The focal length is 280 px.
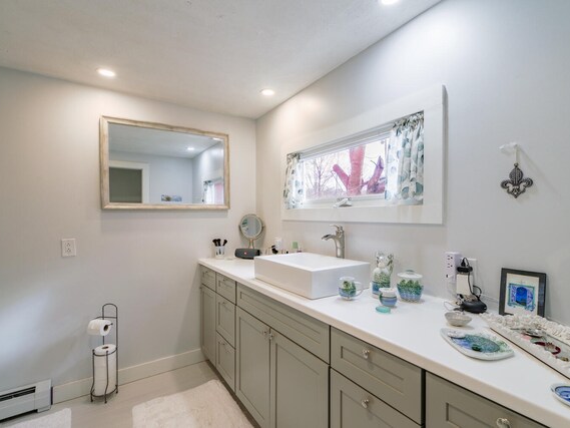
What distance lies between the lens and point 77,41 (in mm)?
1682

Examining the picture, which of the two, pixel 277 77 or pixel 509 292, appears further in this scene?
pixel 277 77

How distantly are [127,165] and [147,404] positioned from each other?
6.00 ft

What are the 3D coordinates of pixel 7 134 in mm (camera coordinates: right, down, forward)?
(-1913, -547, 1968)

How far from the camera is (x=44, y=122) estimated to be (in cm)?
207

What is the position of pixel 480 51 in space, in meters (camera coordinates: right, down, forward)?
(0.86, -0.72, 1.23)

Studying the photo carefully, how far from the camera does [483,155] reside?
1.22 metres

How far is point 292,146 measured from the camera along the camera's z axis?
2421mm

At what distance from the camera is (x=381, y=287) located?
4.72 feet

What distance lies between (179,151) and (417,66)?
202 cm

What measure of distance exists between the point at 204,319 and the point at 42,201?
1559 mm

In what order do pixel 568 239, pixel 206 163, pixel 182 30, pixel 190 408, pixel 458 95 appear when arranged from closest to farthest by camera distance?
pixel 568 239 < pixel 458 95 < pixel 182 30 < pixel 190 408 < pixel 206 163

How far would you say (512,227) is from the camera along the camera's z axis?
1.14 m

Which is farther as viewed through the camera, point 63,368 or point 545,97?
point 63,368

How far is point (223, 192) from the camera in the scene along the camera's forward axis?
2795mm

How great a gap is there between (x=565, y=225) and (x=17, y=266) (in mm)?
3069

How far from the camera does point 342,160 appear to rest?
208 centimetres

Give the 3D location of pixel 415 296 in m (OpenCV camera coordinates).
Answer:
(0.62, 0.39, 1.32)

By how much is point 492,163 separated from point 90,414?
2844 millimetres

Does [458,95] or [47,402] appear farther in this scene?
[47,402]

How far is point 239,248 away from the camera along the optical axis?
2.88 metres

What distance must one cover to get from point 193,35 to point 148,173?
1.25m

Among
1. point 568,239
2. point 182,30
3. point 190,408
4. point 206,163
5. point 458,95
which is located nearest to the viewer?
point 568,239
